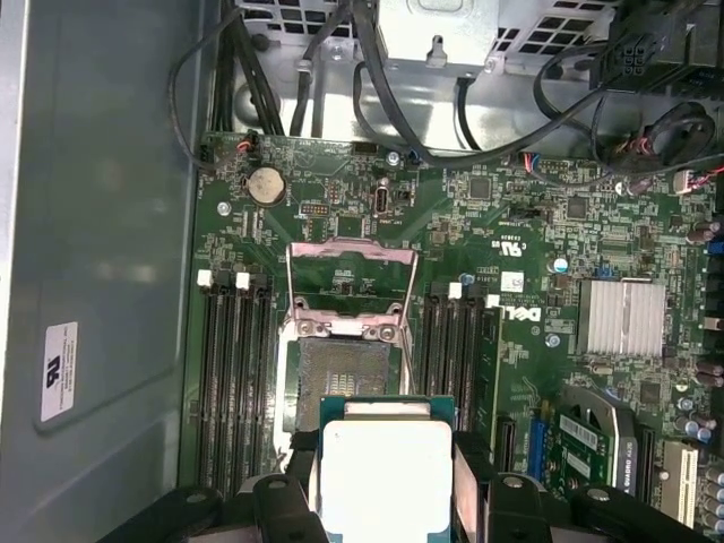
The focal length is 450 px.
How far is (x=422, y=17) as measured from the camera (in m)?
0.178

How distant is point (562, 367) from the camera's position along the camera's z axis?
263mm

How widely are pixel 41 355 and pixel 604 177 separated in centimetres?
28.3

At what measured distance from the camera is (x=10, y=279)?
0.109 metres

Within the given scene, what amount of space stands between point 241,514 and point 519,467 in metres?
0.210

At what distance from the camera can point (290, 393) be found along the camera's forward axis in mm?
257

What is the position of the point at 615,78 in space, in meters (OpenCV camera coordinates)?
(0.117, -0.091, 0.203)

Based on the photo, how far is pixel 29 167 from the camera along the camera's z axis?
0.383 feet

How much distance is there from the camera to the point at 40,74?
12.0 centimetres

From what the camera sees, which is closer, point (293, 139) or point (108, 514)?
point (108, 514)

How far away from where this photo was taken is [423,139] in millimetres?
273

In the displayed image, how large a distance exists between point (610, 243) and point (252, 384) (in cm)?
22.5

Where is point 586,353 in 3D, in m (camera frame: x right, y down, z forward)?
(0.133, 0.045, 0.263)

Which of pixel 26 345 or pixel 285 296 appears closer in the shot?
pixel 26 345

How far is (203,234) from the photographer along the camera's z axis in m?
0.257

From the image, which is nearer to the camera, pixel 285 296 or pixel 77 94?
pixel 77 94

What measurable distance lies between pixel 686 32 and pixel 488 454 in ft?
0.641
